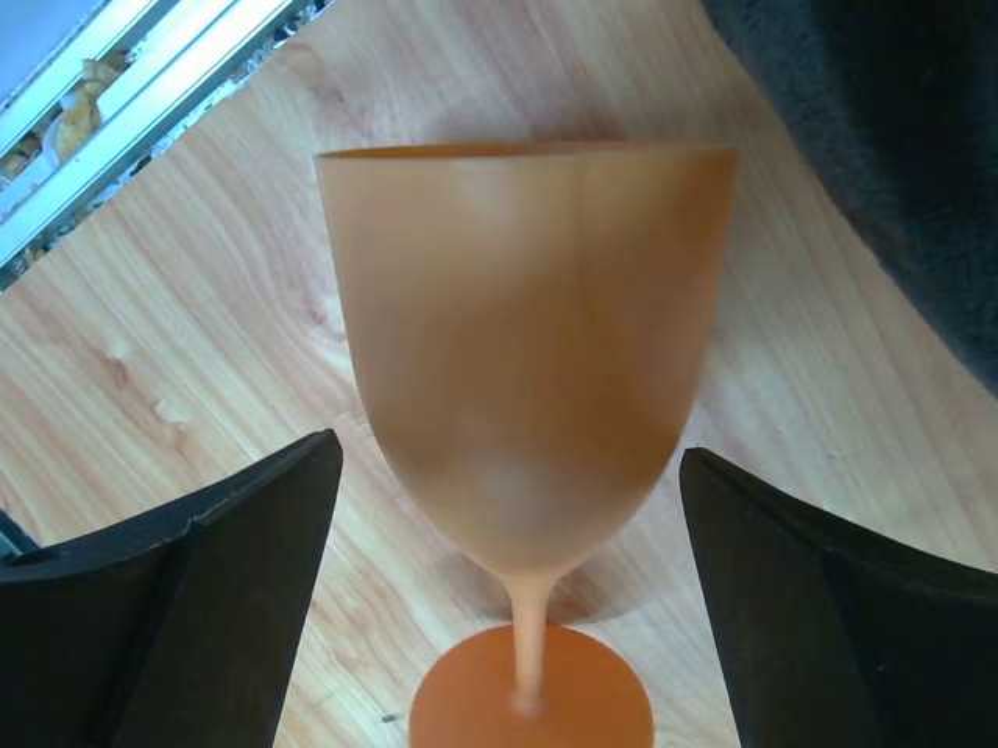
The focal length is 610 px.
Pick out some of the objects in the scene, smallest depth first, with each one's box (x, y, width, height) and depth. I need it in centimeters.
1. dark gray cloth: [702, 0, 296, 394]; 7.0 cm
2. orange plastic wine glass: [317, 143, 419, 605]; 10.3 cm

